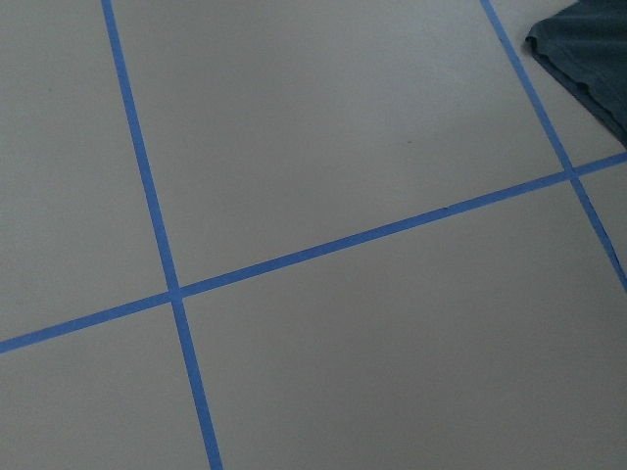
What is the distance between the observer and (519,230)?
1.439ft

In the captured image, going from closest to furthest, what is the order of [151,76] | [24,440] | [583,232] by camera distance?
[24,440] → [583,232] → [151,76]

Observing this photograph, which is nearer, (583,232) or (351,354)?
(351,354)

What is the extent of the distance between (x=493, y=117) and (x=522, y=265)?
0.156 meters

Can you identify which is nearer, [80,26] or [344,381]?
[344,381]

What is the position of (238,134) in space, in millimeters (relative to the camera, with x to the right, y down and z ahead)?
(-76, -103, 456)

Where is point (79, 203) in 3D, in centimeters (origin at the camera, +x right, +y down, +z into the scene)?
(-22.3, -3.3, 43.3)

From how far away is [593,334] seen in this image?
41.4cm

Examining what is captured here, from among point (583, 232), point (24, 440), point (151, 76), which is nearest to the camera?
point (24, 440)

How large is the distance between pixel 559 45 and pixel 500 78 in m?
0.080

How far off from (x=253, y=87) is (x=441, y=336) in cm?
30.8

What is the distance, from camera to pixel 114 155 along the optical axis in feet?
1.467

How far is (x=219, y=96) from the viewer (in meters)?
0.467

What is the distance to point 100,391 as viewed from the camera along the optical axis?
390 millimetres

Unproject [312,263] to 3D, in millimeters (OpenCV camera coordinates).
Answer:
(-2, 24, 425)

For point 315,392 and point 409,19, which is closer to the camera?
point 315,392

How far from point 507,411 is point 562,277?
0.443ft

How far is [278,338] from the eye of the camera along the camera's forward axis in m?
0.406

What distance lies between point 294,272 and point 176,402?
0.151 metres

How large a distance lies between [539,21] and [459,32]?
0.088 metres

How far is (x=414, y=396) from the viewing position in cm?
39.7

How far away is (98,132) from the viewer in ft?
1.486

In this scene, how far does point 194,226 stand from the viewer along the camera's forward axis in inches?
16.95
